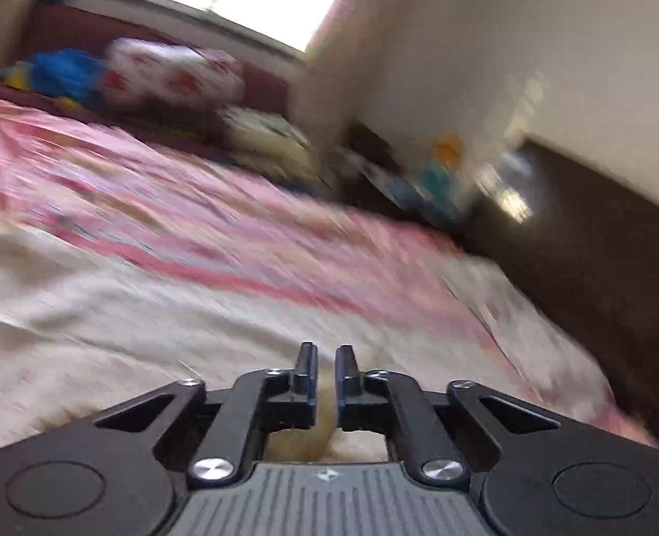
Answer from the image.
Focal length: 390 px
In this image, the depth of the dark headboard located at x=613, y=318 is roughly 1.011 metres.
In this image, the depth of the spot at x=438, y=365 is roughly 0.732 metres.
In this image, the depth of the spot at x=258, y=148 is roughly 1.599 metres.
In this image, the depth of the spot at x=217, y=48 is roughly 1.873 metres.
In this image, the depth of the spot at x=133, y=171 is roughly 0.811 metres.
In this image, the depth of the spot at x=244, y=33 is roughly 1.899 metres.
